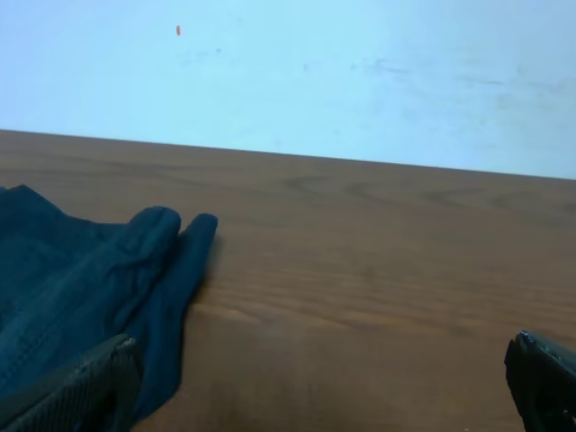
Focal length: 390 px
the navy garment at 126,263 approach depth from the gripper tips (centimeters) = 16.7
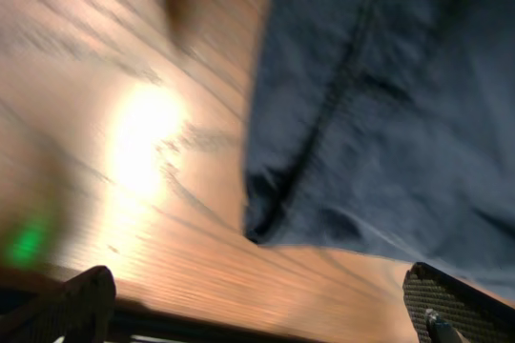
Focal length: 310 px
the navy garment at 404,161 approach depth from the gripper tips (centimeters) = 9.2
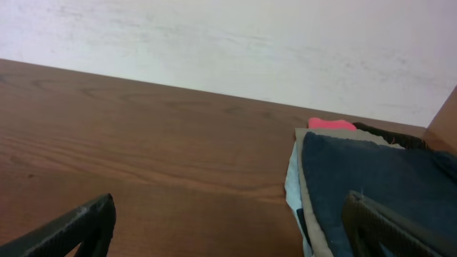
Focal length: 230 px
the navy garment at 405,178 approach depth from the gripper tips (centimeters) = 22.5
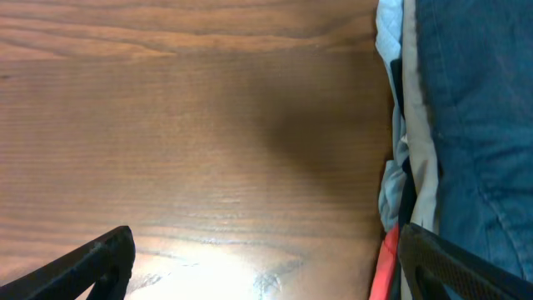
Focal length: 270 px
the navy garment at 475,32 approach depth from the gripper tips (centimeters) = 15.2
